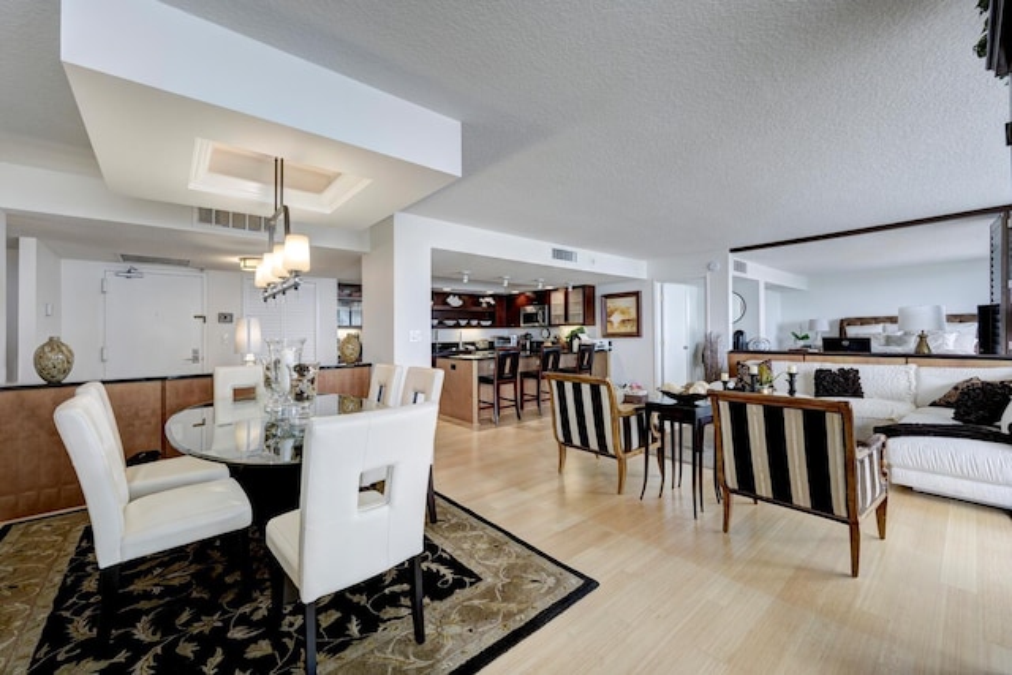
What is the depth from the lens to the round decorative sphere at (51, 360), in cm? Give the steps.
Edge pixels: (53, 336), (53, 384)
Real size across the line of sight ~ 33.5 cm
Size in the image = 384 - 336 = 48 px
Focal length ~ 410 px
Distance = focal length * real size / size in the image = 410 * 33.5 / 48 = 286.1 cm
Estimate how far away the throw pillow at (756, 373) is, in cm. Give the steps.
Edge pixels: (736, 375), (773, 375)
Real size across the line of sight ~ 33.3 cm
Size in the image = 773 - 736 = 37 px
Distance = focal length * real size / size in the image = 410 * 33.3 / 37 = 369.0 cm
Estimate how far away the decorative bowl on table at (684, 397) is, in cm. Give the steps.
Edge pixels: (662, 394), (707, 399)
Real size across the line of sight ~ 32.9 cm
Size in the image = sqrt((707 - 662)**2 + (399 - 394)**2) = 45 px
Distance = focal length * real size / size in the image = 410 * 32.9 / 45 = 299.8 cm
